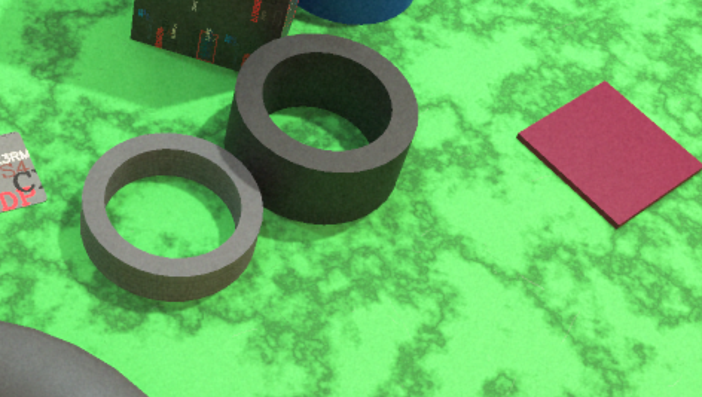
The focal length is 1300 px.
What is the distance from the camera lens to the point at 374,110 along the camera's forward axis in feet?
2.572

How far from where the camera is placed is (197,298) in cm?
70.2

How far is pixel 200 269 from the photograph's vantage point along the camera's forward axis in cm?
68.6

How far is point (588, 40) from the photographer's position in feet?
2.950

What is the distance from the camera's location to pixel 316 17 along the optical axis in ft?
2.820

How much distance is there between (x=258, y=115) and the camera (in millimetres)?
730

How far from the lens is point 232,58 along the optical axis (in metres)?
0.806

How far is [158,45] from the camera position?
81.1 cm

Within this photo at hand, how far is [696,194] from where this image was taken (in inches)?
32.70
